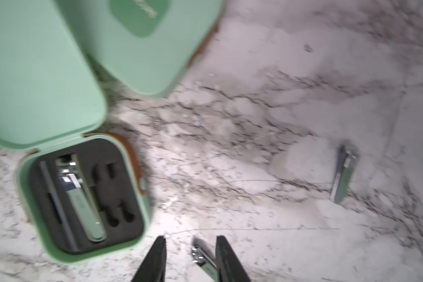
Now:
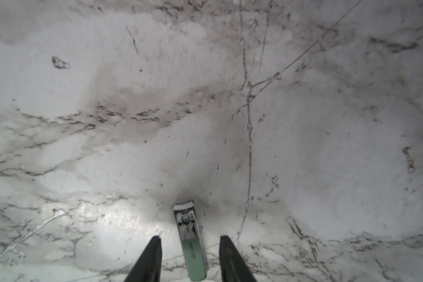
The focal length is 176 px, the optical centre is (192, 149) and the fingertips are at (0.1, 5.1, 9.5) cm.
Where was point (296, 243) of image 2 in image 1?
[403, 196]
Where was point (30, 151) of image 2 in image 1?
[272, 92]
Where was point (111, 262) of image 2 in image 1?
[287, 174]
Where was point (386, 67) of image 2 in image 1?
out of view
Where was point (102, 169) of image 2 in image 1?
[306, 113]
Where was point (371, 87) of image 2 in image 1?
out of view
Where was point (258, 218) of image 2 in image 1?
[385, 171]
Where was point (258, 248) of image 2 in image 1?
[378, 192]
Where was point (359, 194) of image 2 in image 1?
out of view
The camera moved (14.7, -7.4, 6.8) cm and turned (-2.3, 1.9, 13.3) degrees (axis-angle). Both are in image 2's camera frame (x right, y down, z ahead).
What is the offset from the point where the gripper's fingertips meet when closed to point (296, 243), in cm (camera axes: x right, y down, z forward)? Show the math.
Match in image 1: (403, 196)
Lens distortion: small
Without the rotation = (403, 196) rotated by (2.3, -1.9, -13.3) degrees = (393, 140)
Shift in y = 140 - 243 = -103 px
Pixels from centre = 140 - 149 = -9 px
Depth = (focal length * move down - pixels from centre * move ahead) / shift = (176 * (-7.4) - (-9) * 6.8) / (-103) = (-1302.4 - (-61.2)) / (-103) = -1241.2 / (-103) = 12.1 cm
Right of the camera: about 7.3 cm
Down from the camera: about 6.0 cm
From the fingertips = (right, down, depth) - fingertips = (7.3, 6.0, 12.1) - (0.1, 5.1, 9.5) = (7.2, 0.9, 2.6) cm
Between the fingers? no
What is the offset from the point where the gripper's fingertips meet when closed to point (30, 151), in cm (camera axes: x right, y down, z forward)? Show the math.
Match in image 1: (272, 92)
Lens distortion: small
Without the rotation = (272, 92) rotated by (2.3, -1.9, -13.3) degrees = (250, 69)
Shift in x = 250 - 30 = 220 px
Pixels from centre = 250 - 192 = 58 px
Depth = (focal length * move right - pixels from centre * move ahead) / shift = (176 * 14.7 - 58 * 6.8) / 220 = (2587.2 - 394.4) / 220 = 2192.8 / 220 = 10.0 cm
Right of the camera = (x - centre x) * depth / focal length = (30 - 192) * 10.0 / 176 = -9.2 cm
Down from the camera = (y - centre y) * depth / focal length = (151 - 149) * 10.0 / 176 = 0.1 cm
From the fingertips = (right, down, depth) - fingertips = (-9.2, 0.1, 10.0) - (0.1, 5.1, 9.5) = (-9.3, -5.0, 0.5) cm
Between the fingers? no
